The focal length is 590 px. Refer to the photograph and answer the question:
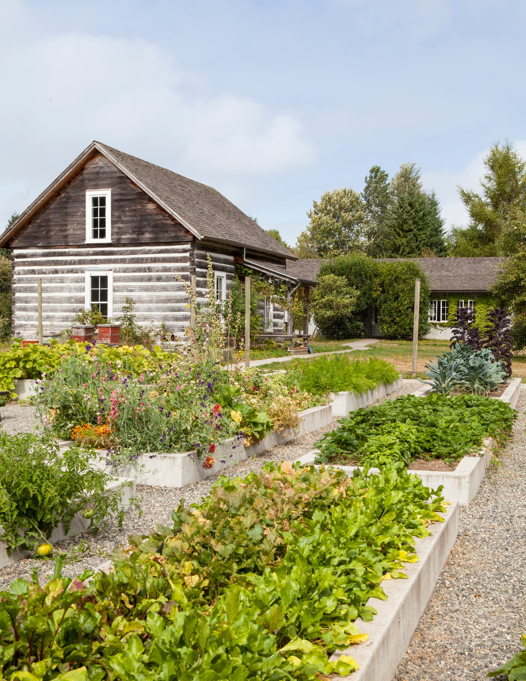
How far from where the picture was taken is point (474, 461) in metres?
5.29

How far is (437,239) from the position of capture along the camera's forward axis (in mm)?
46906

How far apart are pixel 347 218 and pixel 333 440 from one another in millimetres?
48556

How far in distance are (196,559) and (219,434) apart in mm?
3341

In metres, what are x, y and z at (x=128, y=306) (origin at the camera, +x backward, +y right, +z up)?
(-17.66, -3.99, 1.02)

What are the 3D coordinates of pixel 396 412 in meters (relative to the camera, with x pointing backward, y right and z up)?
(-6.39, 1.43, -0.78)

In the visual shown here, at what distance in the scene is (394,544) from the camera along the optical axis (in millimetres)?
3242

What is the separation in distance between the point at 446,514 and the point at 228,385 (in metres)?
3.38

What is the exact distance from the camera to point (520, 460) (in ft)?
21.0

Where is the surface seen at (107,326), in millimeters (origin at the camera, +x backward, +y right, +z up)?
(-17000, -4453, 404)

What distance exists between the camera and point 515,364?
62.2 ft

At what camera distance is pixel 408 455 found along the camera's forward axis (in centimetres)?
525

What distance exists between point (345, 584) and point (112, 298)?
1642 cm

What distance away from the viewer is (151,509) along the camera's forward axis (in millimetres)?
4801

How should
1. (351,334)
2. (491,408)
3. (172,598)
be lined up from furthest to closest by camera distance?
(351,334)
(491,408)
(172,598)

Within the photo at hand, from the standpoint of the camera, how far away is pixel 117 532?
168 inches

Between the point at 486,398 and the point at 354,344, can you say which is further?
the point at 354,344

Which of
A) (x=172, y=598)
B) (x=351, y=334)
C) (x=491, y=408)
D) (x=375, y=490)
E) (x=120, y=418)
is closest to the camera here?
(x=172, y=598)

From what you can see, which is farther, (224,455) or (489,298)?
(489,298)

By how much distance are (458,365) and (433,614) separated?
22.7ft

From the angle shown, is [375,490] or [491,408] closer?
[375,490]

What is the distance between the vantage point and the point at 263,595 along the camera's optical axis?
87.1 inches

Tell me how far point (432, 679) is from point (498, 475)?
11.7ft
